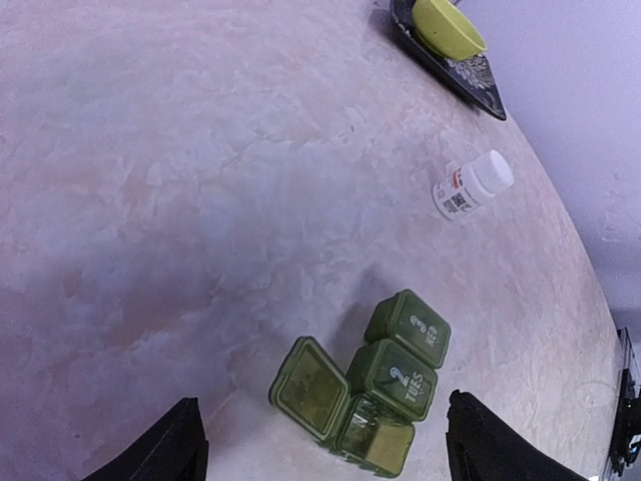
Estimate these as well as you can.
Compute the norm of the vector from the surface at (407, 73) to the surface at (604, 385).
A: 79.2 cm
B: 48.5 cm
B
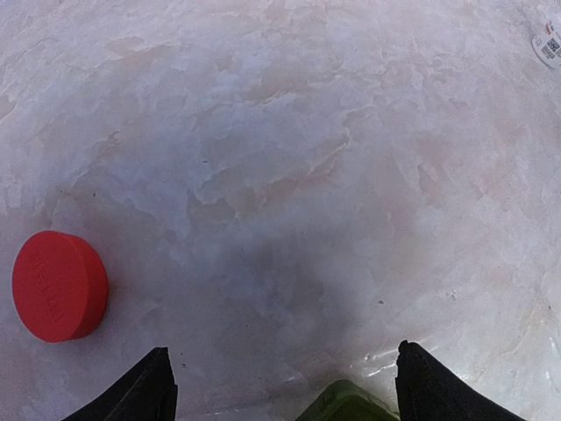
Compute the norm of the vector from the surface at (144, 252) to the surface at (386, 41).
A: 10.2 cm
B: 30.2 cm
C: 17.5 cm
C
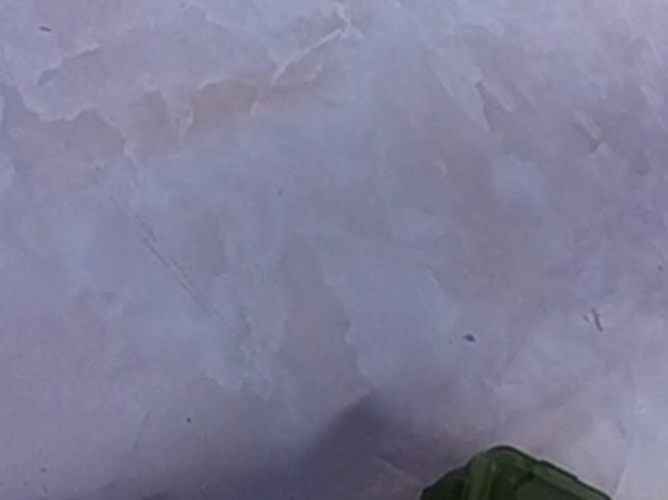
Compute the norm of the vector from the surface at (596, 63) to the surface at (287, 198).
A: 8.4 cm
B: 12.0 cm
C: 5.9 cm
D: 17.1 cm
B
